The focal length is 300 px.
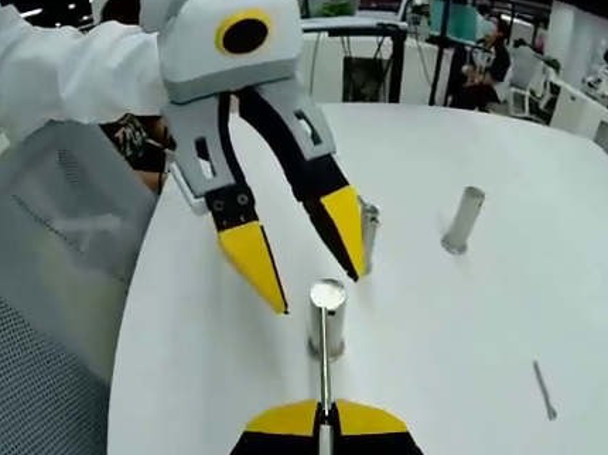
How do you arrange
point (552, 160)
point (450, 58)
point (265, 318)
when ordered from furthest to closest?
point (450, 58) > point (552, 160) > point (265, 318)

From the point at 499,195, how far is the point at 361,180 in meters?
0.188

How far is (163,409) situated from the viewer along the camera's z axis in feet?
0.523

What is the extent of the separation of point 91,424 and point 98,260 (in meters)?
0.170

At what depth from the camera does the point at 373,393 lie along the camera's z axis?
0.167 meters

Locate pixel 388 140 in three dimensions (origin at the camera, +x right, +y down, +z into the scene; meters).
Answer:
(0.127, -0.136, 0.437)

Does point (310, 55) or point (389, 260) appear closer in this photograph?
point (389, 260)

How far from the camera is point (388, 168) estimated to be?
14.60 inches

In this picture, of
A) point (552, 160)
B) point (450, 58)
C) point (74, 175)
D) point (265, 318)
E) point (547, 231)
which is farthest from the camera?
point (450, 58)

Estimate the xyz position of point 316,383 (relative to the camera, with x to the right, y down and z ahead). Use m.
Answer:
(0.008, 0.100, 0.175)

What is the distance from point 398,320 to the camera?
208mm

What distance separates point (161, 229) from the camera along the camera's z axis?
29.9 centimetres

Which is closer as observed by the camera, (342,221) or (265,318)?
(342,221)

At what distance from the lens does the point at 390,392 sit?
16.7cm

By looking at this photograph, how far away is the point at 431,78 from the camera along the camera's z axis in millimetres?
1743

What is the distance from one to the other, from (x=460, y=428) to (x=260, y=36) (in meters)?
0.252

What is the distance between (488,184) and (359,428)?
0.381m

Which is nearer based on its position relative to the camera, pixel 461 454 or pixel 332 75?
pixel 461 454

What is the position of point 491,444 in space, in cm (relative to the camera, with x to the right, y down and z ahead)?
(12.4, 13.6, 12.8)

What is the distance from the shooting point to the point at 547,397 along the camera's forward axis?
0.468 ft

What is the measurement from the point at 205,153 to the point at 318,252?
5.75 inches

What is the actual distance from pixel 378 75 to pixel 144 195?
6.602 feet

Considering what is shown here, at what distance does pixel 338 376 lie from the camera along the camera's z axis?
0.178m
